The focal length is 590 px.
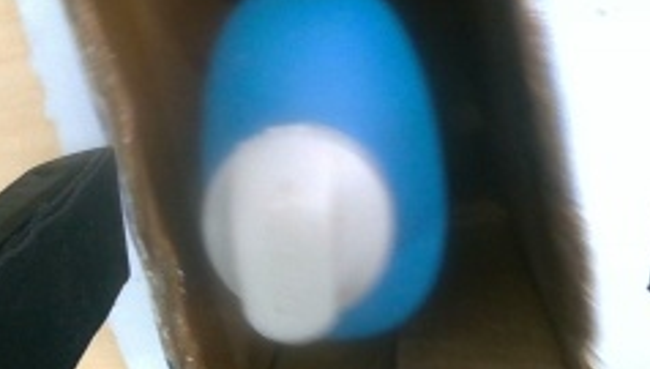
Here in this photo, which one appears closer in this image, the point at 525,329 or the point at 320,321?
the point at 320,321

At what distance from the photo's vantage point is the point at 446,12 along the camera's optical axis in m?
0.266

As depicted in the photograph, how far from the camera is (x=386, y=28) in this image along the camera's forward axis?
0.408ft

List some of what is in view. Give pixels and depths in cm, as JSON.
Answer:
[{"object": "blue bottle", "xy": [323, 132], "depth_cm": 10.1}, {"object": "white cap", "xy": [296, 225], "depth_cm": 9.7}, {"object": "box", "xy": [129, 77], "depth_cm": 14.1}]

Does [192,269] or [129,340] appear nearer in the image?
[192,269]

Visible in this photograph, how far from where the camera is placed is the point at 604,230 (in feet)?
0.934

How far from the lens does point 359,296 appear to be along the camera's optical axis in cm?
10.6

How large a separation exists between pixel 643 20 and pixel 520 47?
18.2cm

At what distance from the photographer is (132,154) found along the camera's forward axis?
0.450 ft

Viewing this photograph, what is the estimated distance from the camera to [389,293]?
0.125 meters

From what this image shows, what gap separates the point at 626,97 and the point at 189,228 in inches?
8.43

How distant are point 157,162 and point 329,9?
0.188 ft

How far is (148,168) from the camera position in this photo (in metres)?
0.141

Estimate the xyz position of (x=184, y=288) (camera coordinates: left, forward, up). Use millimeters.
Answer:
(34, 146, -25)

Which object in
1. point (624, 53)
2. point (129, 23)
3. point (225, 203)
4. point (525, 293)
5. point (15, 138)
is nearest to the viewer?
point (225, 203)

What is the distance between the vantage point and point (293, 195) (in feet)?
0.316

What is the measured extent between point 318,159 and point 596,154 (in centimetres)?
22.1

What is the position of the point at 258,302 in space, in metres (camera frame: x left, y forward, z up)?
(0.011, 0.102, -0.020)
